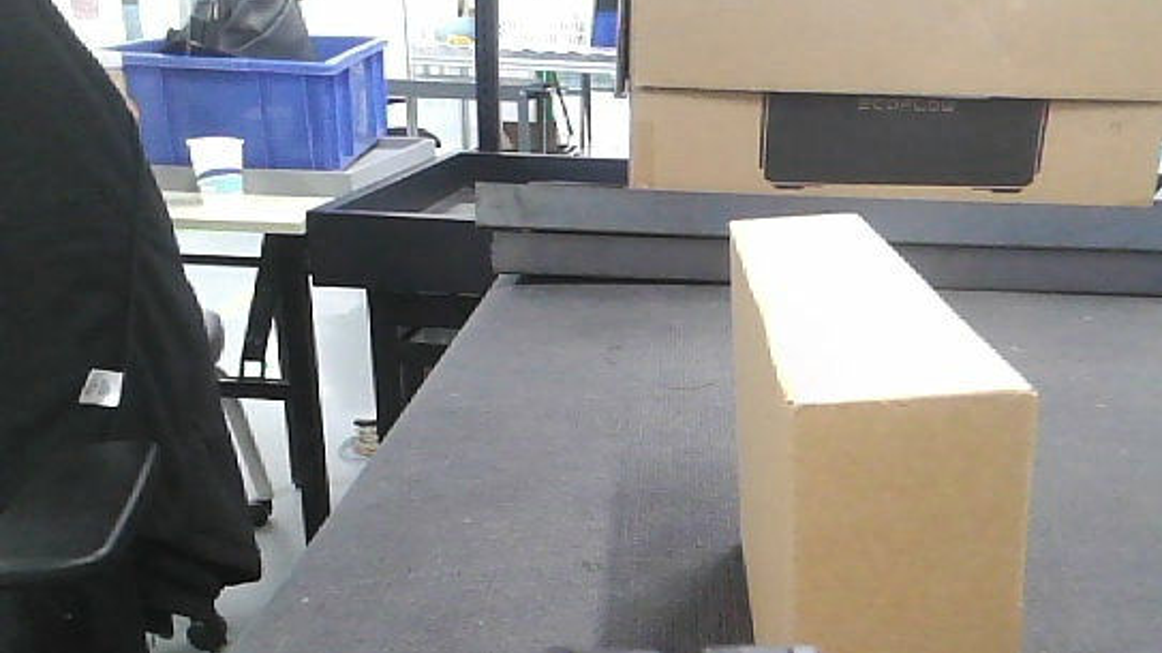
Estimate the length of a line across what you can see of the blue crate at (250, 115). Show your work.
Physical size ≈ 15.0 cm
Edge pixels: (250, 58), (250, 165)
Size in pixels = 165 - 58 = 107 px
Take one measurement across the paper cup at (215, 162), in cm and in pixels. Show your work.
Physical size ≈ 7.4 cm
Edge pixels: (215, 138), (215, 193)
Size in pixels = 193 - 138 = 55 px
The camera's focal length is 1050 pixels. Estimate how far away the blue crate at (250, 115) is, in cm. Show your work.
Depth = focal length × physical size / size in pixels = 1050 × 15.0 / 107 = 147.2 cm
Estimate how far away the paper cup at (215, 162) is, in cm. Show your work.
Depth = focal length × physical size / size in pixels = 1050 × 7.4 / 55 = 141.3 cm
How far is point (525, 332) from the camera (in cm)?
80.7
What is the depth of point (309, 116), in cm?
153.1
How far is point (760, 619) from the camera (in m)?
0.373
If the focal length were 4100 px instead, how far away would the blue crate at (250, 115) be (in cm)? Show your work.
Depth = focal length × physical size / size in pixels = 4100 × 15.0 / 107 = 574.8 cm
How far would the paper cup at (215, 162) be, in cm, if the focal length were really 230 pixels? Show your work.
Depth = focal length × physical size / size in pixels = 230 × 7.4 / 55 = 30.9 cm
